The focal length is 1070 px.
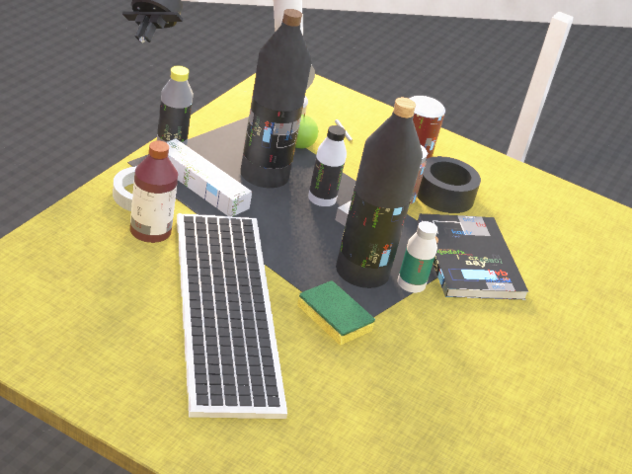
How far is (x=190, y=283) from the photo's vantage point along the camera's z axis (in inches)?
62.45

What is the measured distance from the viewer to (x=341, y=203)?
6.085ft

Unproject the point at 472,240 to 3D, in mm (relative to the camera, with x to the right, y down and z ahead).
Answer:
(264, 6, 1804)

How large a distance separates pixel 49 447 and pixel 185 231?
0.861 m

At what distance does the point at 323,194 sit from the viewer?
5.983ft

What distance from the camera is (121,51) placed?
12.387 ft

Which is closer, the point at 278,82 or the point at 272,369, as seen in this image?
the point at 272,369

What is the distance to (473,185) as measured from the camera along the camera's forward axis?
189.1 centimetres

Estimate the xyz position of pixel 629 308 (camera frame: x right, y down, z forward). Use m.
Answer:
(0.517, 0.118, 1.760)

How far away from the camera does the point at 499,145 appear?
371.0cm

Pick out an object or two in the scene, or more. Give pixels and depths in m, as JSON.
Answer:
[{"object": "bottle", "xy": [328, 168], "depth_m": 1.793}]

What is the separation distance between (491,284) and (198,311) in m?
0.483

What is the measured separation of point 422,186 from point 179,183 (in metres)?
0.428

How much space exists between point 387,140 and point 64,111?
208.3cm

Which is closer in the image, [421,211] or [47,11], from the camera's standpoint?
[421,211]

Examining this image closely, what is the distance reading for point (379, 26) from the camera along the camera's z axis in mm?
4322

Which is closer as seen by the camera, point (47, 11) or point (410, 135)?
point (410, 135)

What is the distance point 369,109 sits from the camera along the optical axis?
2.145 metres
